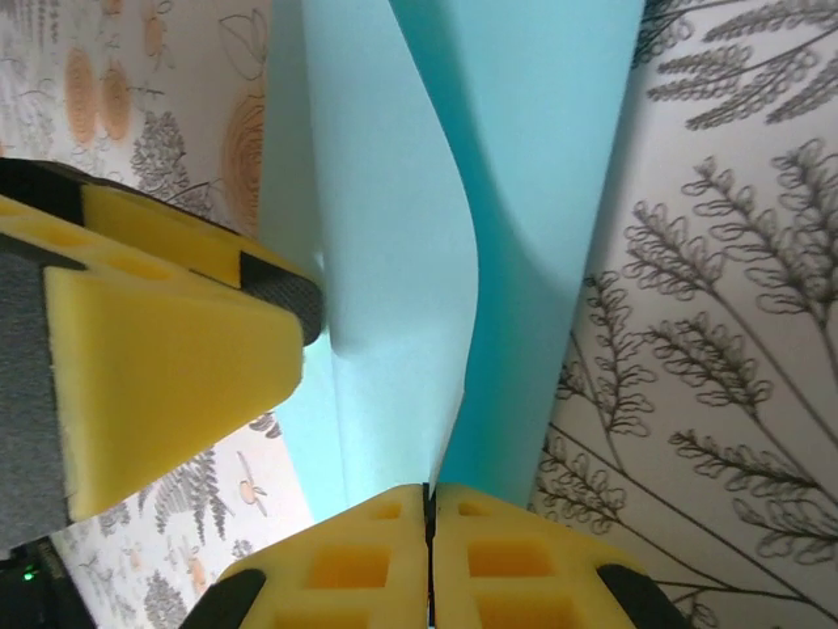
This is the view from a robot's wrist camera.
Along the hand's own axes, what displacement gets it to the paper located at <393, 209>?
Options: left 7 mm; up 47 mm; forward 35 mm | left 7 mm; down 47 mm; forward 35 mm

left 7 mm; up 47 mm; forward 35 mm

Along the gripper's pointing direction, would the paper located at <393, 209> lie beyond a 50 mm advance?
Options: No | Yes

No

